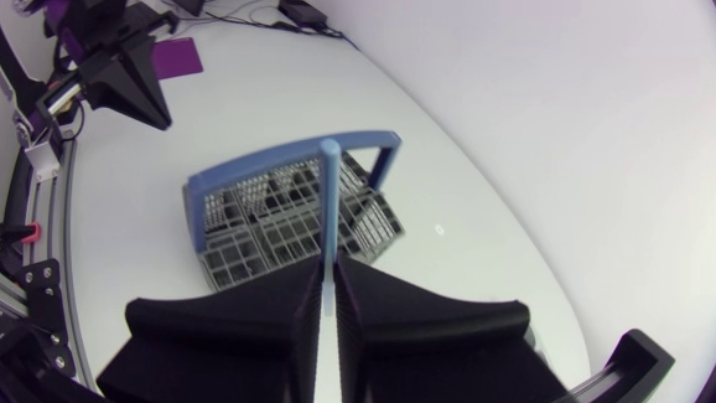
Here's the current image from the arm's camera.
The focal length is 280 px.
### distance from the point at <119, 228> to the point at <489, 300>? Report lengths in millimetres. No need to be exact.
632 millimetres

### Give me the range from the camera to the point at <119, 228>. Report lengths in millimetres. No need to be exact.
302 millimetres

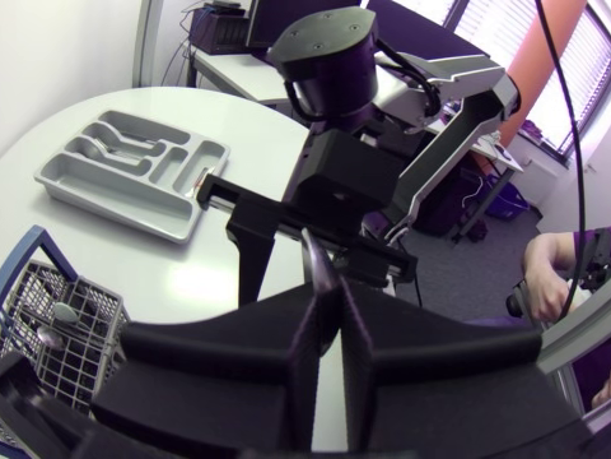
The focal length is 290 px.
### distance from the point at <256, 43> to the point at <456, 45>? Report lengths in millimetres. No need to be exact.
1227 millimetres

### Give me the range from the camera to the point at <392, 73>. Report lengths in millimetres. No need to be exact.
194 millimetres

